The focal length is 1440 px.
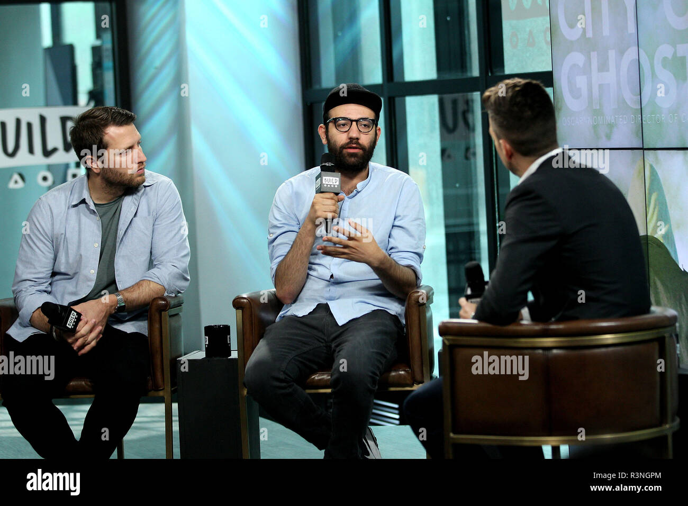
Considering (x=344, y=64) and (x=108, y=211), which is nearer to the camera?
(x=108, y=211)

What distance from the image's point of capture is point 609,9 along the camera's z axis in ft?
22.1

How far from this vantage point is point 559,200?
3732 millimetres

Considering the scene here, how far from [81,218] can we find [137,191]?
264 millimetres

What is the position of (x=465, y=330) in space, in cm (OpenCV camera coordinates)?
(33, 21, 390)

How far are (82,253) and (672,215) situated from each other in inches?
116

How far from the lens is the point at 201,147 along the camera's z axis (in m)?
8.93

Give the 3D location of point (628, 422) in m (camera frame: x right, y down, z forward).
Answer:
(0.74, 0.44, 3.76)

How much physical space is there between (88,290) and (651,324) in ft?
8.70

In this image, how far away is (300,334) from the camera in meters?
5.32

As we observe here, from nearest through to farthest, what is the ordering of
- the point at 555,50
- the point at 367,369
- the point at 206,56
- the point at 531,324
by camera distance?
1. the point at 531,324
2. the point at 367,369
3. the point at 555,50
4. the point at 206,56

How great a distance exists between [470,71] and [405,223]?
334cm

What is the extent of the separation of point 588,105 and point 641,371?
10.5 feet

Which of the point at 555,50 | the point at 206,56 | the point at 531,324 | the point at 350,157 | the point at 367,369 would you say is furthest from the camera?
the point at 206,56

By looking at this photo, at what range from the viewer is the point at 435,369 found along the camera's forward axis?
381 inches

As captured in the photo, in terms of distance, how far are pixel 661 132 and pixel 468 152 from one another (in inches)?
90.0

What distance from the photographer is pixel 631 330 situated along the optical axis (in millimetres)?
3703

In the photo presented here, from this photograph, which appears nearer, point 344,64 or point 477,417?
point 477,417

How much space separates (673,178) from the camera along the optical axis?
6973 mm

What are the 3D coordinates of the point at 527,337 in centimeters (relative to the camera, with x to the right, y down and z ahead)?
(48, 22, 378)

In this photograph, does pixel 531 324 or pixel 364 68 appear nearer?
pixel 531 324

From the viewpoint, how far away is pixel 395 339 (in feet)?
17.4

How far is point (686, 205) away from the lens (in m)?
7.02
